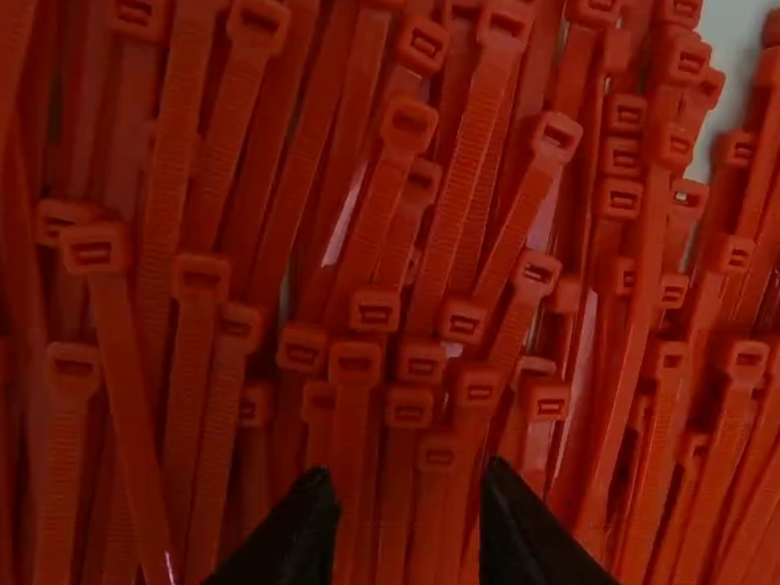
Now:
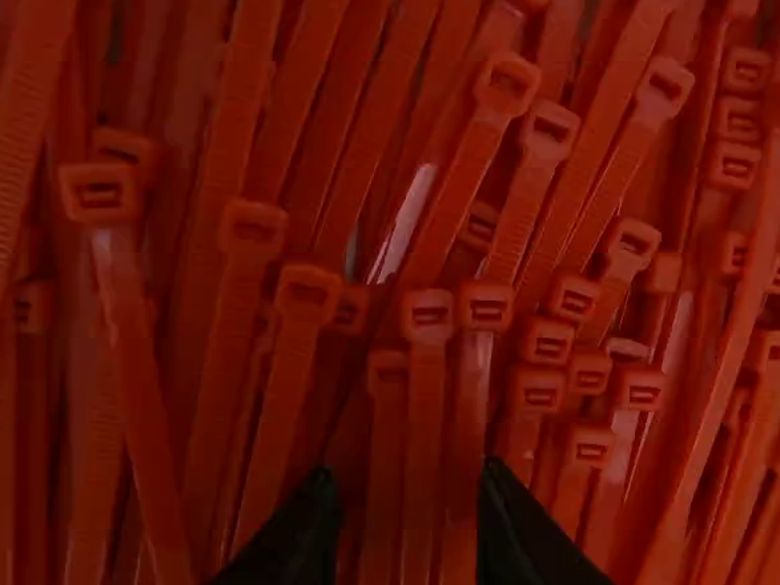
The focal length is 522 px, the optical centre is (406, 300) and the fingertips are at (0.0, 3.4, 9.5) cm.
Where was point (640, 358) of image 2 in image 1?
[548, 373]
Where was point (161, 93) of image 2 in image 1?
[99, 166]
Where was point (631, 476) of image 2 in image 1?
[553, 477]
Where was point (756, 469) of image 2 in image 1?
[664, 466]
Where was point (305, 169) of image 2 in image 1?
[237, 223]
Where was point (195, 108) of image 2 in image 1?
[131, 177]
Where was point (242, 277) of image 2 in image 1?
[193, 319]
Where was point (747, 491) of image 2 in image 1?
[657, 487]
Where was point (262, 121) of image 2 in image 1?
[192, 186]
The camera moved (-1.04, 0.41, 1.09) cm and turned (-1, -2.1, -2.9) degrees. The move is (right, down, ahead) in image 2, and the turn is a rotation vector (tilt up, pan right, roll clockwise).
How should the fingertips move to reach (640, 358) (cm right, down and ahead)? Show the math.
Match in image 1: (548, 373)
Lens distortion: small
Without the rotation = (548, 373) rotated by (1, 2.1, 2.9) degrees = (565, 372)
Shift in x = 565 - 640 = -75 px
Pixels from centre = 565 - 406 = 159 px
Depth = (focal length * move right - pixels from centre * move ahead) / shift = (522 * (-1.04) - 159 * 1.09) / (-75) = (-542.88 - 173.31) / (-75) = -716.19 / (-75) = 9.5 cm
Right of the camera = (x - centre x) * depth / focal length = (640 - 406) * 9.5 / 522 = 4.3 cm
Down from the camera = (y - centre y) * depth / focal length = (358 - 300) * 9.5 / 522 = 1.1 cm
Offset = (right, down, depth) - fingertips = (4.3, 1.1, 9.5) - (0.0, 3.4, 9.5) = (4.3, -2.3, 0.0) cm
Between the fingers? no
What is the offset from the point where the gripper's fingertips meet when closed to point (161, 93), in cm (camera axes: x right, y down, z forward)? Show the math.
Match in image 1: (99, 166)
Lens distortion: small
Without the rotation = (99, 166) rotated by (1, 2.1, 2.9) degrees = (130, 144)
Shift in y = 144 - 93 = 51 px
Pixels from centre = 144 - 300 = -156 px
Depth = (focal length * move down - pixels from centre * move ahead) / shift = (522 * 0.41 - (-156) * 1.09) / 51 = (214.02 - (-170.04)) / 51 = 384.06 / 51 = 7.5 cm
Right of the camera = (x - centre x) * depth / focal length = (161 - 406) * 7.5 / 522 = -3.5 cm
Down from the camera = (y - centre y) * depth / focal length = (93 - 300) * 7.5 / 522 = -3.0 cm
Offset = (right, down, depth) - fingertips = (-3.5, -3.0, 7.5) - (0.0, 3.4, 9.5) = (-3.5, -6.4, -2.0) cm
Between the fingers? no
